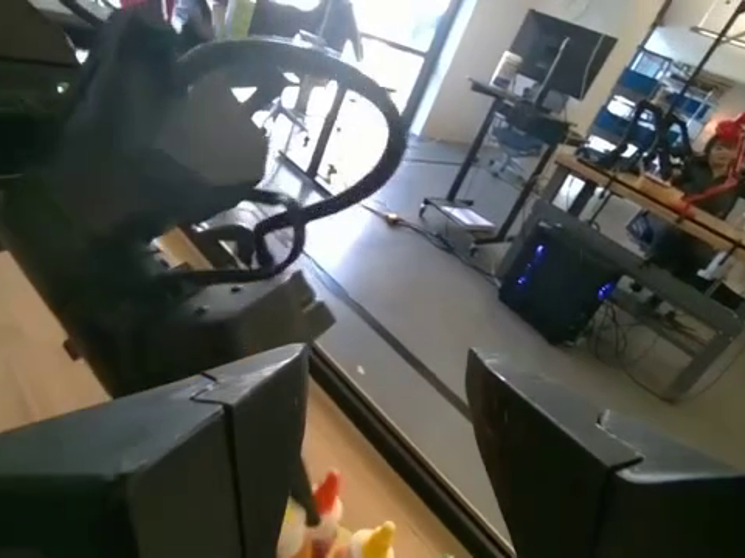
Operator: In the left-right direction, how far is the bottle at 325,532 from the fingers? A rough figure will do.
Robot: Left: 1 inch
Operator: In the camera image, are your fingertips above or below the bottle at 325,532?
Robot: Above
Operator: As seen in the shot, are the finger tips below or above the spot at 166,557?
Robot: Above
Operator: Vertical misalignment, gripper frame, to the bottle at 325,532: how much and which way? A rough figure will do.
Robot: Down: 7 inches
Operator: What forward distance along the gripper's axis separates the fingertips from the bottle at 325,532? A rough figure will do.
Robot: 5 inches
